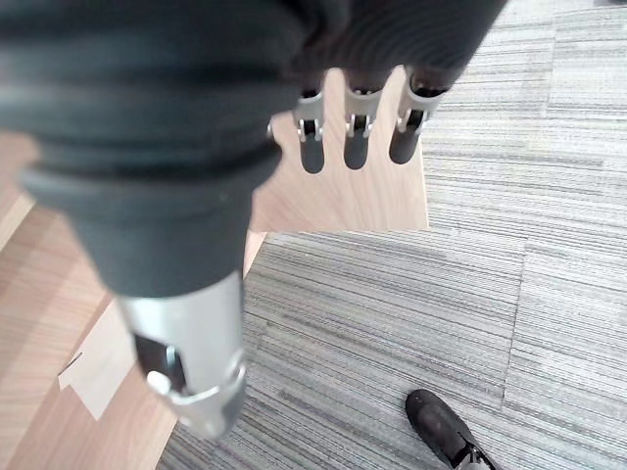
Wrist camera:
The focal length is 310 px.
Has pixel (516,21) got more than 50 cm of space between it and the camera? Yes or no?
Yes.

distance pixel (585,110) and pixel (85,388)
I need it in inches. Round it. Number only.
43

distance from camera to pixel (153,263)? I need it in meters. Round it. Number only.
0.06

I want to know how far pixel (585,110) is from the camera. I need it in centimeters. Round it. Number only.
64

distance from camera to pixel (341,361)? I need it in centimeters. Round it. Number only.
56

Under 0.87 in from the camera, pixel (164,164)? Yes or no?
No.

